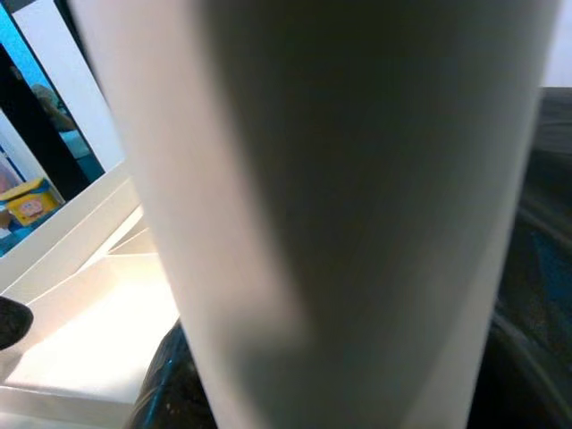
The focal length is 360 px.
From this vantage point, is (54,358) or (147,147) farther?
(54,358)

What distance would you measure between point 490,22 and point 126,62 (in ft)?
0.16

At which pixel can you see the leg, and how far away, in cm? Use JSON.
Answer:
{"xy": [340, 180], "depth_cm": 4.7}

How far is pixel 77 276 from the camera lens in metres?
0.27

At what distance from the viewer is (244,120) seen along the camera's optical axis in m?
0.05

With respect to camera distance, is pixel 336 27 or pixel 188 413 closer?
pixel 336 27

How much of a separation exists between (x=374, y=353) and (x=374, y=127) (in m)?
0.04

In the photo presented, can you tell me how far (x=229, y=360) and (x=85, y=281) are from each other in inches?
10.09

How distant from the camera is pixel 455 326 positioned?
0.207 ft

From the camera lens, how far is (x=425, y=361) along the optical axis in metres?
0.06

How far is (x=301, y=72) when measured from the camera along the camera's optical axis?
0.142 feet

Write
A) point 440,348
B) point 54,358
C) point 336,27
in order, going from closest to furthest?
point 336,27
point 440,348
point 54,358

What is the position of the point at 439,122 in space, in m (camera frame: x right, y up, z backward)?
(0.020, 0.012, -0.048)

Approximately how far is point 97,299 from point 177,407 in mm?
245

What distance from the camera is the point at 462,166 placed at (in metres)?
0.05

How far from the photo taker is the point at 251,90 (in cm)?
4.5

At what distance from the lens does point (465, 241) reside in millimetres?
60

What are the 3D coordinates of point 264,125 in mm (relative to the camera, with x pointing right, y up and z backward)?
(-3, 11, -46)
